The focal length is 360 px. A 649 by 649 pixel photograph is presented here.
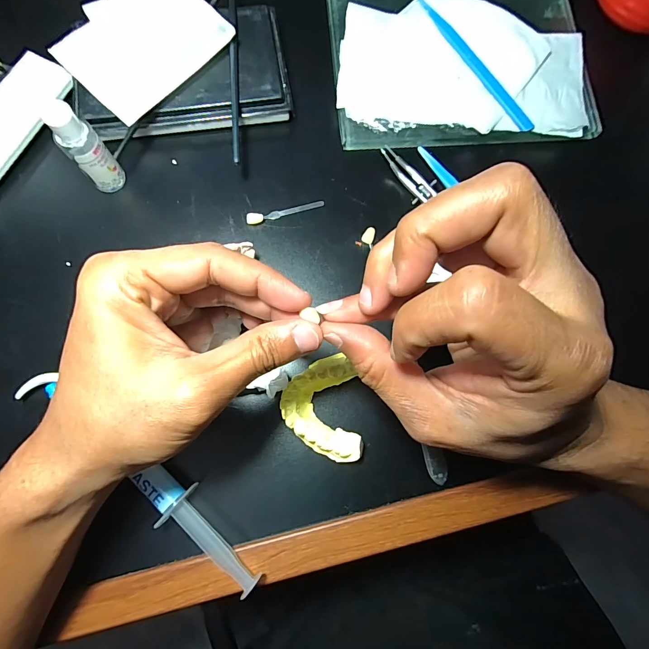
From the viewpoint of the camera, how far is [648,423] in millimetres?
172

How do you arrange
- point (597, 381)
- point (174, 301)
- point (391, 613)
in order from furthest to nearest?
point (391, 613)
point (174, 301)
point (597, 381)

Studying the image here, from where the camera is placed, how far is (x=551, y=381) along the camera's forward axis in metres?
0.112

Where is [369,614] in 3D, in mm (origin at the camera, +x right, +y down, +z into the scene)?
(42, 270, 326)

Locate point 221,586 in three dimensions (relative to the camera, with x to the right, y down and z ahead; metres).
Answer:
(-0.061, 0.155, 0.204)

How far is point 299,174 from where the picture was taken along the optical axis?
271 mm

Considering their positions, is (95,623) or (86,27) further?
(86,27)

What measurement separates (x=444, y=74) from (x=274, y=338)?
10.06 inches

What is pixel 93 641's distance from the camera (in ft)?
2.797

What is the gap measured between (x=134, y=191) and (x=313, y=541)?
10.63 inches

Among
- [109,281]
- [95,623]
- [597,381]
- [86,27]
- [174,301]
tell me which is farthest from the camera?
[86,27]

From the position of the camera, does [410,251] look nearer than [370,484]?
Yes

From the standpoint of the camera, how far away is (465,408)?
0.474 ft

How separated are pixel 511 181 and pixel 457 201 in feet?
0.051

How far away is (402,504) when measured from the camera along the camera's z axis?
0.724 ft

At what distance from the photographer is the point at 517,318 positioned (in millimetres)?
101

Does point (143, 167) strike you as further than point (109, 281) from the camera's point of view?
Yes

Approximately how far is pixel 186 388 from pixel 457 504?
183mm

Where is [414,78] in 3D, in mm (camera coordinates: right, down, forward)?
(67, -186, 276)

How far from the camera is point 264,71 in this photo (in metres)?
0.261

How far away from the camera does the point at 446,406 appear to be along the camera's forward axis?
0.148 metres

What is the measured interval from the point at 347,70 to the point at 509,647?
576 millimetres

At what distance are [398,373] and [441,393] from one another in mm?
19
